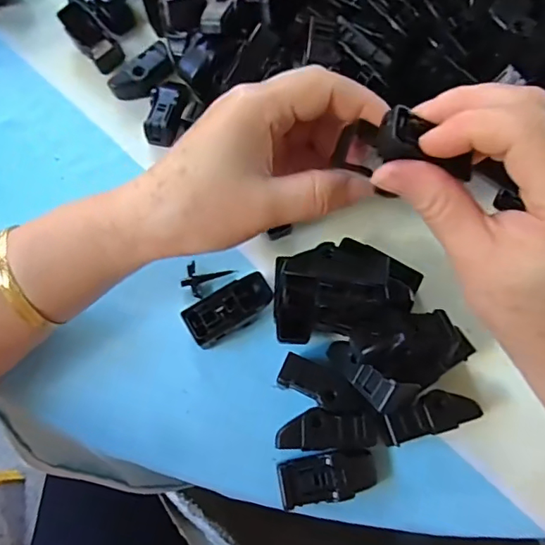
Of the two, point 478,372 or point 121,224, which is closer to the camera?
point 121,224

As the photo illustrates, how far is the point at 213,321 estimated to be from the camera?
0.28m

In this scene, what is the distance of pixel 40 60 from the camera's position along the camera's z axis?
0.36 meters

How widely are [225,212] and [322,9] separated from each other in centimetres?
18.4

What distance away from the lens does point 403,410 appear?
0.25 metres

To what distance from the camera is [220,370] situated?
283mm

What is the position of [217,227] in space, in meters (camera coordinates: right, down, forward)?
(-0.023, -0.019, 0.216)

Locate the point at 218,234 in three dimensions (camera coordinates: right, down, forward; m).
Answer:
(-0.023, -0.016, 0.218)

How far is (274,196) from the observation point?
0.22 m

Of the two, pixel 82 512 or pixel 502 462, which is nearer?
pixel 502 462

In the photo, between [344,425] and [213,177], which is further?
[344,425]

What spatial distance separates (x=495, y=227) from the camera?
0.20 m

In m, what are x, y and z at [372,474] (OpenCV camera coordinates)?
(0.051, 0.102, 0.260)

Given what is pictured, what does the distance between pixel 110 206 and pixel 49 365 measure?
111 mm

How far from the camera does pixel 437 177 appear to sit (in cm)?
19.9

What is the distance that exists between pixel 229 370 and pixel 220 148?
0.414 ft

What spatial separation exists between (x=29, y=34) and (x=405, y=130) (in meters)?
0.31

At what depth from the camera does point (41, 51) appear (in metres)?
0.37

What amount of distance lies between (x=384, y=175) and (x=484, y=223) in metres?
0.04

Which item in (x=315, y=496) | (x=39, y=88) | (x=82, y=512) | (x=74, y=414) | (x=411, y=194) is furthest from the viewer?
(x=82, y=512)

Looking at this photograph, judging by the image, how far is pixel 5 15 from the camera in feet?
1.25

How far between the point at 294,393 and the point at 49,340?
0.452 ft

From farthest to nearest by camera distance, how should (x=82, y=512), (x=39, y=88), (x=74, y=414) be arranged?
(x=82, y=512), (x=39, y=88), (x=74, y=414)
